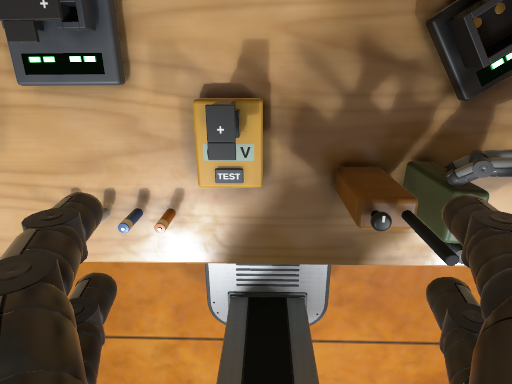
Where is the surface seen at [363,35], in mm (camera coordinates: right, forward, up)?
(119, 358, 173)

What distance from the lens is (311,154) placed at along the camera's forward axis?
0.405 m

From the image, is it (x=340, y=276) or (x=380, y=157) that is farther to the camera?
(x=340, y=276)

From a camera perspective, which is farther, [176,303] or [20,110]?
[176,303]

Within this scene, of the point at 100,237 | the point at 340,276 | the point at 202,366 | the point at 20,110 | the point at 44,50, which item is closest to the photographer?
the point at 44,50

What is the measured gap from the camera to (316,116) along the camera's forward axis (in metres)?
0.389

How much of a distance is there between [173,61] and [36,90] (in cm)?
17.2

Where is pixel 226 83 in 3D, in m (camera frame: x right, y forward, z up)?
(-0.035, 0.380, 0.127)

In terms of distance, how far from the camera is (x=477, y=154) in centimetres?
32.0

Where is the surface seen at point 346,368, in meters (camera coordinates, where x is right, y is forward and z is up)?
(0.461, 1.647, -0.899)

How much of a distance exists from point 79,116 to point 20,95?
7.2 cm

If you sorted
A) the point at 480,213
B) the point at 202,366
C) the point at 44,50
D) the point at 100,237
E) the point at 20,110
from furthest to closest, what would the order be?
1. the point at 202,366
2. the point at 100,237
3. the point at 20,110
4. the point at 44,50
5. the point at 480,213

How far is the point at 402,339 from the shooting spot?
1573 mm

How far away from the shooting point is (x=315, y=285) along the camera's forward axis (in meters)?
1.189

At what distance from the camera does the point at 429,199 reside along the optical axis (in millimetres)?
342

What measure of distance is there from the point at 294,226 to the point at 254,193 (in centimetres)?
7.2

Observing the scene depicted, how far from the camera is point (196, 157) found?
38.5 cm

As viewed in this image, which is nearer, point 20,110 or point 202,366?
point 20,110

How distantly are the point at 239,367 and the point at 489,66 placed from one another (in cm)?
88.9

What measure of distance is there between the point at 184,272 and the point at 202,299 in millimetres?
165

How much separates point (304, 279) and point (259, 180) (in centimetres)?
87.6

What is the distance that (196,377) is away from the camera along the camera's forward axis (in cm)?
170.0

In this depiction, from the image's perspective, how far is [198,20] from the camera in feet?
1.175
